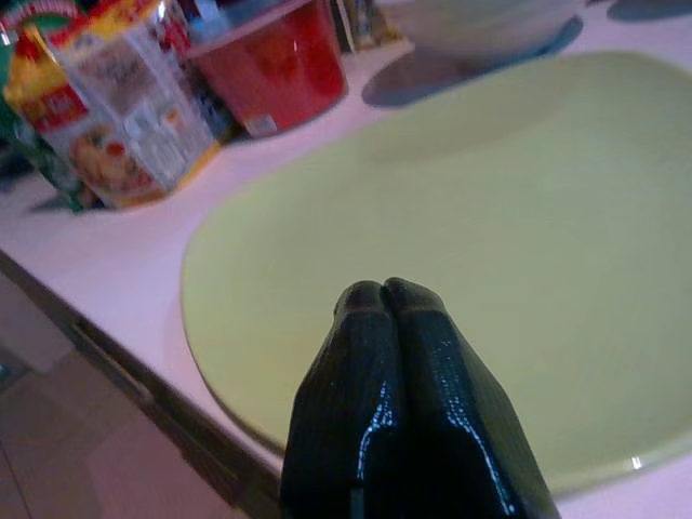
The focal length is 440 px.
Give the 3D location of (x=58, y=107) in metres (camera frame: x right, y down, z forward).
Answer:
(-0.217, -0.115, 0.324)

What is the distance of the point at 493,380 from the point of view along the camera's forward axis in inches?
2.73

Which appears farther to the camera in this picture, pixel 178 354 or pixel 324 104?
pixel 324 104

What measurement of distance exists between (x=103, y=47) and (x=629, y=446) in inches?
15.43

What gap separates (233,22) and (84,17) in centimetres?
12.8

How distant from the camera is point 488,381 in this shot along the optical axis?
0.223 ft

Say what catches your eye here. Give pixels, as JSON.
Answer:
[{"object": "green plate", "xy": [487, 239]}]

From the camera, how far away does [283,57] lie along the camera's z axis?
344mm

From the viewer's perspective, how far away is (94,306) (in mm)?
268

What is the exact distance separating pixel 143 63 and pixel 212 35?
0.10 m

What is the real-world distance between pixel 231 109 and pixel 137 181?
101mm

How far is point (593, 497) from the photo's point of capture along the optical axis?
9.8cm

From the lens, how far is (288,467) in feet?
0.20

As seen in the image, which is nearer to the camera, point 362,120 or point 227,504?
point 362,120

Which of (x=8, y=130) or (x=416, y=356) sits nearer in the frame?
(x=416, y=356)

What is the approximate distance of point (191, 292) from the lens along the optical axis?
0.675 ft

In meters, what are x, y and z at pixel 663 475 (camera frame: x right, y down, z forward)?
(0.070, 0.048, 0.096)

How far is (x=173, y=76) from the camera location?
37.1cm
